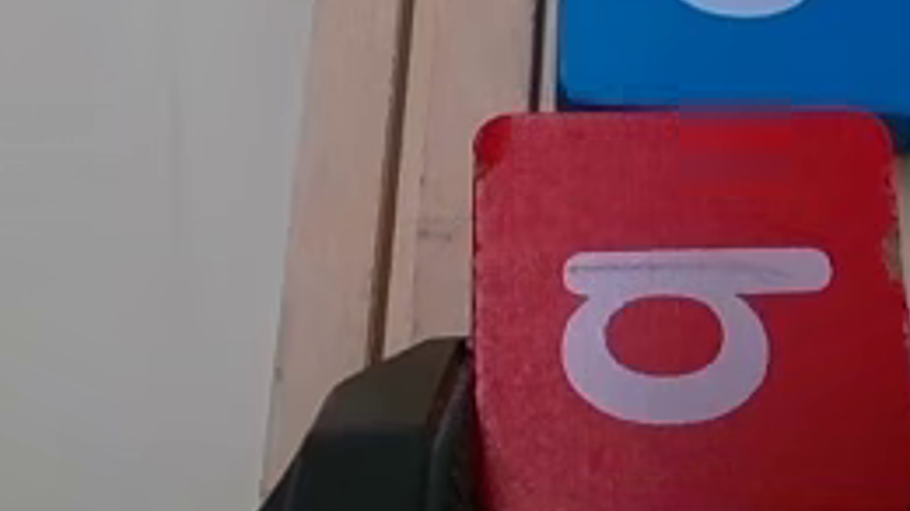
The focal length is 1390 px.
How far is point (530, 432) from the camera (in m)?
0.09
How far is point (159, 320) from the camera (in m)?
0.12
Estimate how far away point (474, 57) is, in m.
0.12
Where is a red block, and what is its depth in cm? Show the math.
Location: (694, 365)
Edge pixels: (474, 323), (908, 323)
Span in pixels = 908 − 474 = 434 px
Physical span ≈ 2.9 cm
Depth = focal length × physical span ÷ span in pixels = 1390 × 2.9 ÷ 434 = 9.3 cm
